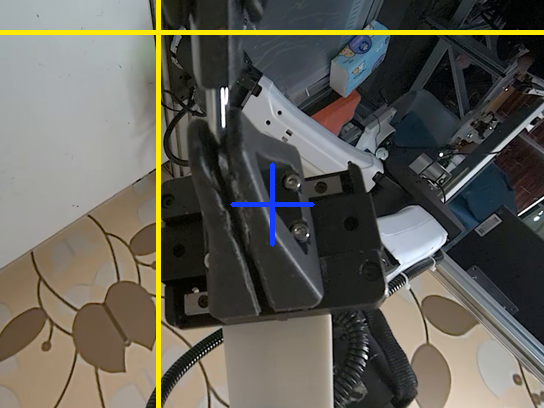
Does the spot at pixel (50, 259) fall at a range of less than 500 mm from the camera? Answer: No
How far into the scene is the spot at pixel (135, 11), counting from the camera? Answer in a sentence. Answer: It's roughly 469 mm from the lens.
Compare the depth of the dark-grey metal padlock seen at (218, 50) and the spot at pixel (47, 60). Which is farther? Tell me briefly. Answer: The spot at pixel (47, 60).
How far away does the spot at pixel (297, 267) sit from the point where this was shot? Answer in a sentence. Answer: It's 139 mm away.
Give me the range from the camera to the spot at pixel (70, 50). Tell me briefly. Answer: Somewhere near 436 mm.
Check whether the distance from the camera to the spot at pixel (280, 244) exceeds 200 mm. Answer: No
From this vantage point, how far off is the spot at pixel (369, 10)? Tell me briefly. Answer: Around 923 mm.
